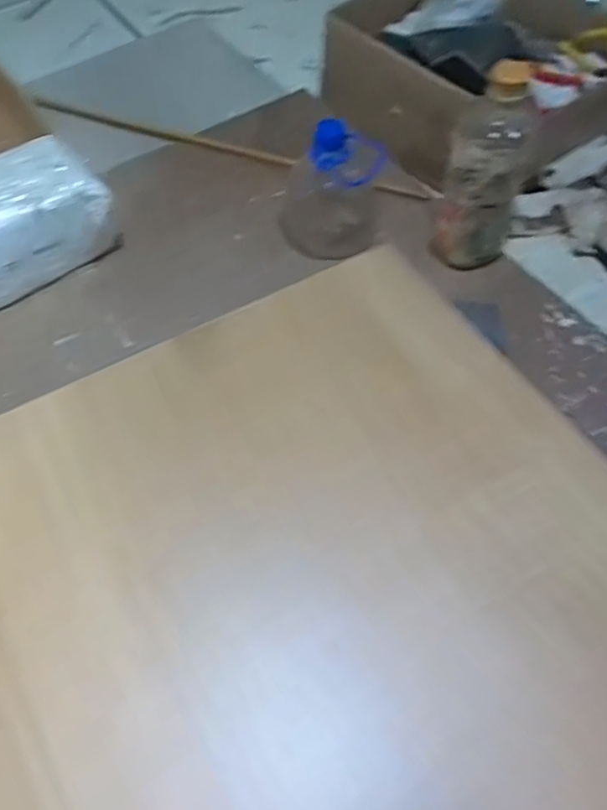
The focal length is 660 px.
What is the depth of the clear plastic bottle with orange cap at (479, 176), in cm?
62.2
